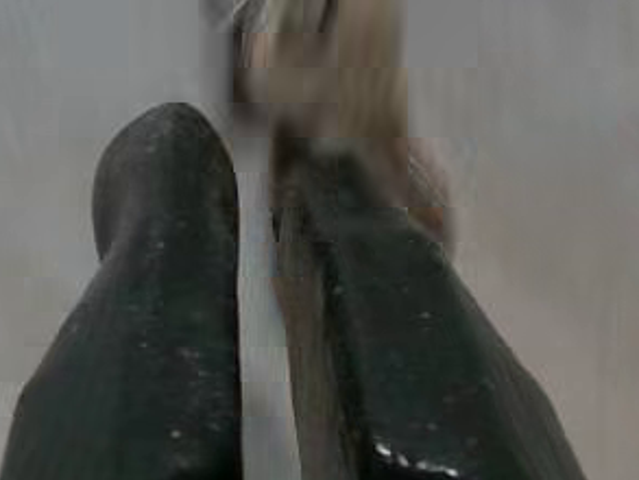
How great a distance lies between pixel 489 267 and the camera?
0.425ft

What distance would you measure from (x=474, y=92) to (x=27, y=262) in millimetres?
107

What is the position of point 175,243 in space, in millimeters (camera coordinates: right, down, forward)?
(-12, 0, 76)

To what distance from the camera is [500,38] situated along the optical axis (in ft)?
0.358

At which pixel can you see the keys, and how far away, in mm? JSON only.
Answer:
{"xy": [341, 84], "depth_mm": 121}

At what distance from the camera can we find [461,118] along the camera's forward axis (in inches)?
4.63

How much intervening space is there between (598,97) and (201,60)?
5.5cm

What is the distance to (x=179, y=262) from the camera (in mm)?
73

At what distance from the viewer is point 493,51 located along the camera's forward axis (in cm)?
11.1

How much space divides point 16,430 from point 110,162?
2.00 inches

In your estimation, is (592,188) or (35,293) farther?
(35,293)

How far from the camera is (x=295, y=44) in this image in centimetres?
12.0

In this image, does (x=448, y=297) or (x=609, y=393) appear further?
(x=609, y=393)

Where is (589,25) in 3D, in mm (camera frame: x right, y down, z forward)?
(31, -25, 104)

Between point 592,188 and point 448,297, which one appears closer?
point 448,297

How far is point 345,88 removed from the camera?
121 mm

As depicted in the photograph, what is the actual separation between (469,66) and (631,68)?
1.8 cm

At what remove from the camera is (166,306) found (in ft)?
0.223
